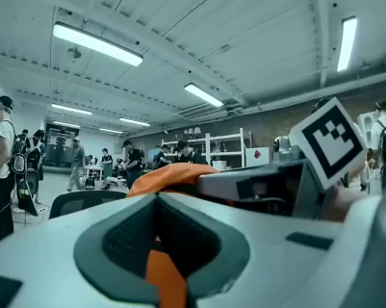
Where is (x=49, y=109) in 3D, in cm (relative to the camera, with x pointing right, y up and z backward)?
(-434.6, 118.8, -291.6)

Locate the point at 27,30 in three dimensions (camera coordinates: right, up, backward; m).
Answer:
(-2.329, 1.724, -0.701)

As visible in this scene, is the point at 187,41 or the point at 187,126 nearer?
the point at 187,41

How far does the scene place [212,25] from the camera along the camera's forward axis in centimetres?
149.3

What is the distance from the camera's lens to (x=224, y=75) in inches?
109.78

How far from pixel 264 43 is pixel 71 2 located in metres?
2.68

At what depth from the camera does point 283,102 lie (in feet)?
10.80

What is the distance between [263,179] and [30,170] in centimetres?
319.3

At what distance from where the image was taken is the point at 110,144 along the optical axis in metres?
4.41

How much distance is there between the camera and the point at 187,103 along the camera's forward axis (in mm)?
4208

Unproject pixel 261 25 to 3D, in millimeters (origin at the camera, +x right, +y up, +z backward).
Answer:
(1061, 1636, -1505)

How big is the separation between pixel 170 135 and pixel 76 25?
151.60 inches

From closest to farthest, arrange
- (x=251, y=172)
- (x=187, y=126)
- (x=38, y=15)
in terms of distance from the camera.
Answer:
(x=251, y=172)
(x=38, y=15)
(x=187, y=126)

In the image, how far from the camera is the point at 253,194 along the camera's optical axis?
0.16 m

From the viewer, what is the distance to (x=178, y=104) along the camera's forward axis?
4.27 meters

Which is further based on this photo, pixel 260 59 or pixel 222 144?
pixel 222 144

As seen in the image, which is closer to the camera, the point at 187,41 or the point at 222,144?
the point at 187,41

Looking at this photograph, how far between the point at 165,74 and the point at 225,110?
83.23 inches

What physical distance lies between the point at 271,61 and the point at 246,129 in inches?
82.38

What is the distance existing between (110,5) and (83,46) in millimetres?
973

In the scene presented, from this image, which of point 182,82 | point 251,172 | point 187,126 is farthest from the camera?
point 187,126

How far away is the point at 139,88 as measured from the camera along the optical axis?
308.9cm

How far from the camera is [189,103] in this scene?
13.829ft
